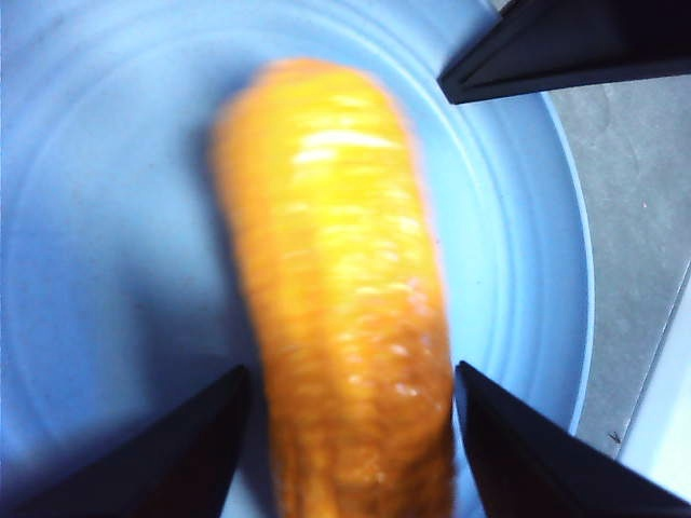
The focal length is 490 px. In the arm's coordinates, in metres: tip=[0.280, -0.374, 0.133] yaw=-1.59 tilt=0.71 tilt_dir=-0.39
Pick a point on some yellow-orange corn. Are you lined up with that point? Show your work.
Yellow-orange corn: at (335, 292)
Spot straight below the gripper: (357, 377)
Offset right in the picture: about -0.010 m
Offset up in the picture: about 0.017 m
Picture right, in the arm's axes = (cos(yaw), sin(yaw)) = (cos(-1.59), sin(-1.59)) = (-0.019, -1.000)
Picture up, in the arm's axes = (-sin(yaw), cos(yaw)) = (1.000, -0.019)
Move = offset right * picture right + offset up * picture up = -0.010 * (-0.019, -1.000) + 0.017 * (1.000, -0.019) = (0.017, 0.010) m
Target = tip + move = (0.280, -0.374) + (0.017, 0.010) = (0.297, -0.364) m
Length of the move = sqrt(0.017^2 + 0.010^2) = 0.01972 m
Lined up (within 0.02 m)? 0.01972 < 0.02, so yes
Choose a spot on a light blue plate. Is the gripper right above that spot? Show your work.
Light blue plate: at (108, 216)
Spot straight below the gripper: (357, 377)
Offset right in the picture: about -0.065 m
Offset up in the picture: about 0.043 m
Picture right, in the arm's axes = (cos(yaw), sin(yaw)) = (cos(-1.59), sin(-1.59)) = (-0.019, -1.000)
Picture up, in the arm's axes = (-sin(yaw), cos(yaw)) = (1.000, -0.019)
Move = offset right * picture right + offset up * picture up = -0.065 * (-0.019, -1.000) + 0.043 * (1.000, -0.019) = (0.044, 0.064) m
Target = tip + move = (0.280, -0.374) + (0.044, 0.064) = (0.324, -0.310) m
Length of the move = sqrt(0.044^2 + 0.064^2) = 0.078 m
Lined up (within 0.02 m)? 0.078 >= 0.02, so no
